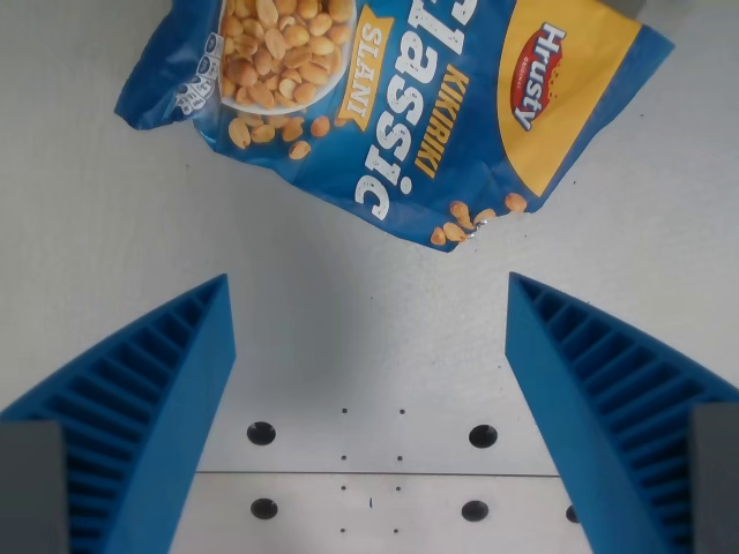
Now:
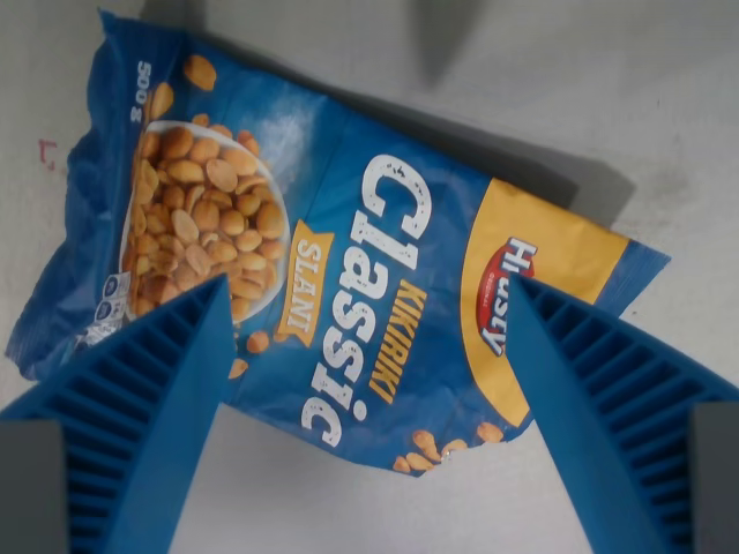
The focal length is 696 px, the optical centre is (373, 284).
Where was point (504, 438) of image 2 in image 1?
[527, 208]
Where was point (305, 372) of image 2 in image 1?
[360, 153]
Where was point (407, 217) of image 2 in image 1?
[457, 4]
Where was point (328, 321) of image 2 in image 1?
[382, 106]
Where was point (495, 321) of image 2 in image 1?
[527, 101]
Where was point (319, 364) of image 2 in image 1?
[372, 145]
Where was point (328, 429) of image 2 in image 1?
[378, 203]
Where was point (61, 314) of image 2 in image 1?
[168, 66]
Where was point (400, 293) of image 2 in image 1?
[446, 78]
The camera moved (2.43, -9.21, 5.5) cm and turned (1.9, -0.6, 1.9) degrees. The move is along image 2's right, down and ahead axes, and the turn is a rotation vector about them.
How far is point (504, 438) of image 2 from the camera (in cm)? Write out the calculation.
Match in image 1: (527, 208)
Lens distortion: small
Without the rotation = (527, 208) rotated by (-1.9, 0.6, -1.9) degrees = (532, 226)
Disparity in y = 226 − 438 = -212 px
Pixels from centre = 226 − 284 = -58 px
Depth = (focal length × move down − pixels from centre × move ahead) ÷ disparity = (696 × (-9.21) − (-58) × 5.5) ÷ (-212) = (-6410.16 − (-319)) ÷ (-212) = -6091.16 ÷ (-212) = 28.7 cm
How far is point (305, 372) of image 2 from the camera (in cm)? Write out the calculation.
Match in image 1: (360, 153)
Lens distortion: small
Without the rotation = (360, 153) rotated by (-1.9, 0.6, -1.9) degrees = (363, 177)
Disparity in y = 177 − 372 = -195 px
Pixels from centre = 177 − 284 = -107 px
Depth = (focal length × move down − pixels from centre × move ahead) ÷ disparity = (696 × (-9.21) − (-107) × 5.5) ÷ (-195) = (-6410.16 − (-588.5)) ÷ (-195) = -5821.66 ÷ (-195) = 29.9 cm
